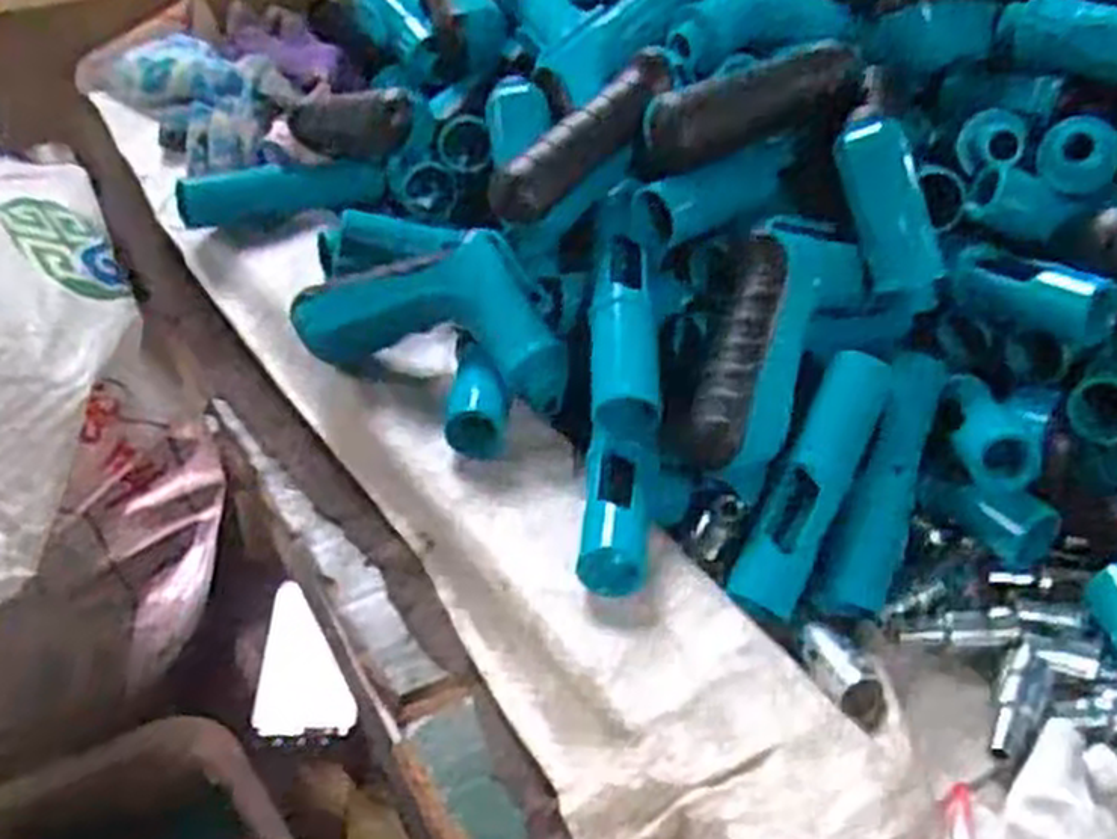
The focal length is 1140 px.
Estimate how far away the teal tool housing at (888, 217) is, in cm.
50.3
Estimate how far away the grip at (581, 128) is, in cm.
53.0
